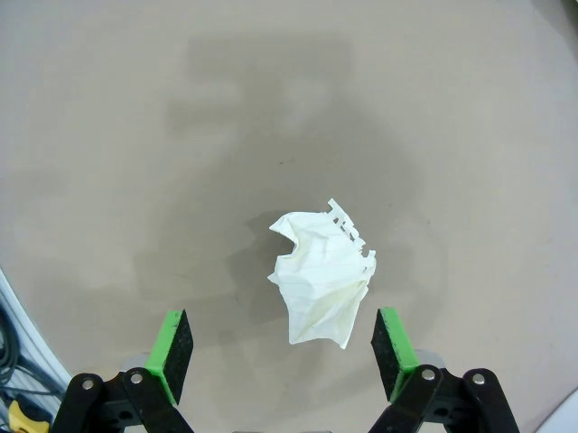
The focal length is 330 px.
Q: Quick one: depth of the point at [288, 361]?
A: 19.6cm or so.
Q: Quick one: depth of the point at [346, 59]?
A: 14.3cm or so.
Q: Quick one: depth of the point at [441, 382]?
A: 8.4cm or so.
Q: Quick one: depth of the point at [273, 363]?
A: 19.6cm or so.
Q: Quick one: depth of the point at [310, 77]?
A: 14.5cm or so.
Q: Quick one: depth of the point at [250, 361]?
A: 19.5cm or so.
